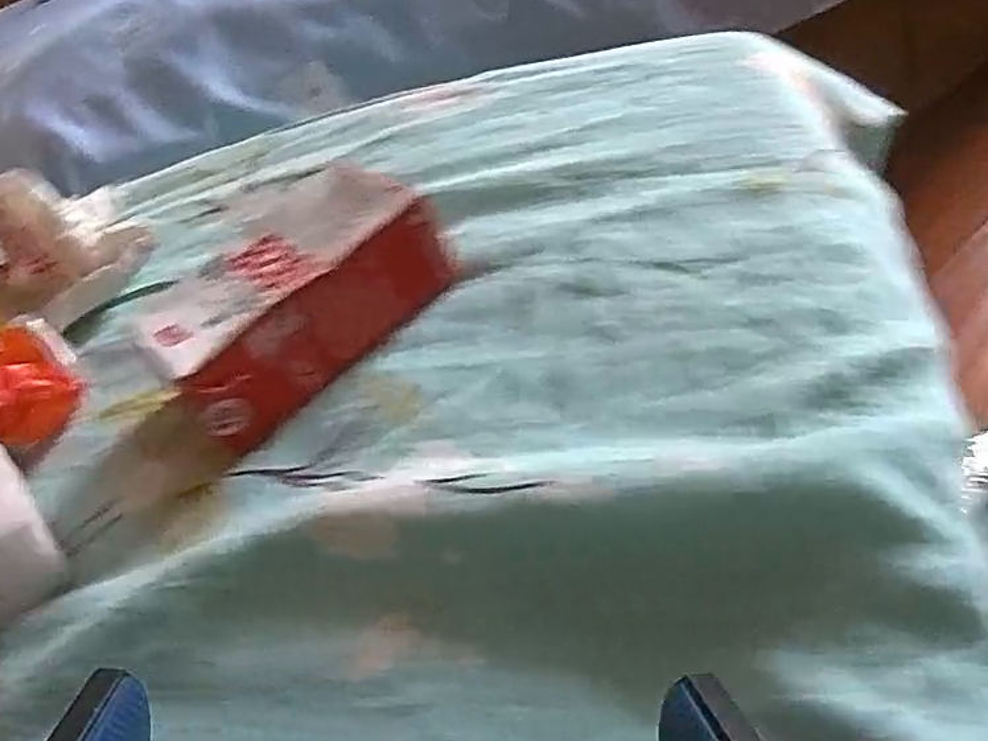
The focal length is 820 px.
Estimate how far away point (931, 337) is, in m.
0.152
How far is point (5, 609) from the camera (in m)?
0.190
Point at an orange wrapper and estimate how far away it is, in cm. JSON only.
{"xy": [9, 388], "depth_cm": 22.5}
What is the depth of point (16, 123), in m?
0.447
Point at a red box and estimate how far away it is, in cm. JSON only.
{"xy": [340, 258], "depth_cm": 19.6}
